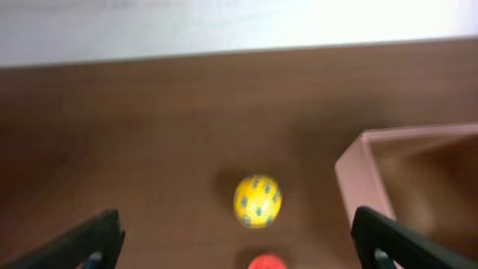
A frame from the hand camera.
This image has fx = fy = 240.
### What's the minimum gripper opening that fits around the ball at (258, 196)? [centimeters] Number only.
6.4

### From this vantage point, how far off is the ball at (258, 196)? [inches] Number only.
12.5

